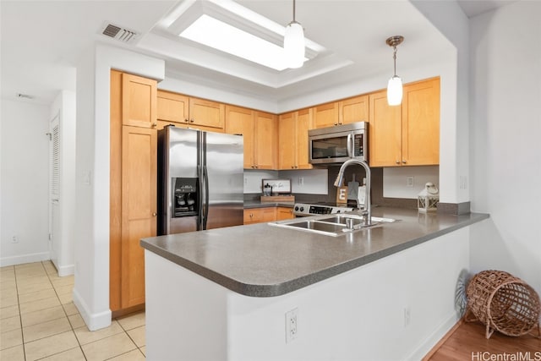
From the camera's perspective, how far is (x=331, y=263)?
110 centimetres

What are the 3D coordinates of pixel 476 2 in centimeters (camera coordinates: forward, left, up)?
(244, -169, 146)

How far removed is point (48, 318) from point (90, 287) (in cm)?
55

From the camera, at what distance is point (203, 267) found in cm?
105

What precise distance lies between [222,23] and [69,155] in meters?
2.75

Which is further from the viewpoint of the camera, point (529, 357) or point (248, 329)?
point (529, 357)

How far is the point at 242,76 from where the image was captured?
333 cm

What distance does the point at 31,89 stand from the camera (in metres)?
3.63

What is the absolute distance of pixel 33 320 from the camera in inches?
100

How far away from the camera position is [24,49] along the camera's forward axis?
8.28 ft

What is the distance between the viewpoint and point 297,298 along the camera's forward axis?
1.16 m

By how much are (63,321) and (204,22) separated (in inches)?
109

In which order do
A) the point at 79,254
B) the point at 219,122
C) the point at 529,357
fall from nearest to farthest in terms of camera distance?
the point at 529,357 → the point at 79,254 → the point at 219,122

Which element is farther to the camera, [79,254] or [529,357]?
[79,254]

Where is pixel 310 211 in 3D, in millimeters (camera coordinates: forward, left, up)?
(3469, -468, -365)

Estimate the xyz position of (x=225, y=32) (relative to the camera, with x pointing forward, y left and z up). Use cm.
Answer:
(258, 39, 128)

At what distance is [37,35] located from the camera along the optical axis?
7.43ft

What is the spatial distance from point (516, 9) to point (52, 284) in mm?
5317

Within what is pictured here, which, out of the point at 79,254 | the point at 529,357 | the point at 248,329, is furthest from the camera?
the point at 79,254

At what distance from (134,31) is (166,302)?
1.94m

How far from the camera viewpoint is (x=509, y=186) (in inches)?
96.7

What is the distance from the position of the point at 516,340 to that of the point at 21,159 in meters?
5.85
